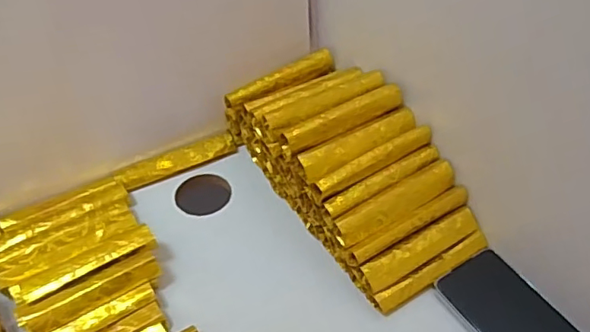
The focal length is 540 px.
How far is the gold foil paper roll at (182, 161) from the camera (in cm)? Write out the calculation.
Edges: (119, 182), (234, 139)
Actual size ≈ 13.6 cm
Apparent size = √((234 - 119)² + (182 - 139)²) = 123 px
Distance = focal length × actual size / apparent size = 540 × 13.6 / 123 = 59.7 cm
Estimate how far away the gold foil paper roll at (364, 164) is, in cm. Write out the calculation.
Edges: (314, 192), (429, 129)
Actual size ≈ 12.3 cm
Apparent size = √((429 - 314)² + (192 - 129)²) = 131 px
Distance = focal length × actual size / apparent size = 540 × 12.3 / 131 = 50.7 cm
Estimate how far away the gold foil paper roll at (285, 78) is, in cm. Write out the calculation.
Edges: (224, 99), (332, 57)
Actual size ≈ 12.7 cm
Apparent size = √((332 - 224)² + (99 - 57)²) = 116 px
Distance = focal length × actual size / apparent size = 540 × 12.7 / 116 = 59.1 cm
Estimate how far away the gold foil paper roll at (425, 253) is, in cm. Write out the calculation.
Edges: (360, 286), (474, 216)
Actual size ≈ 12.7 cm
Apparent size = √((474 - 360)² + (286 - 216)²) = 134 px
Distance = focal length × actual size / apparent size = 540 × 12.7 / 134 = 51.2 cm
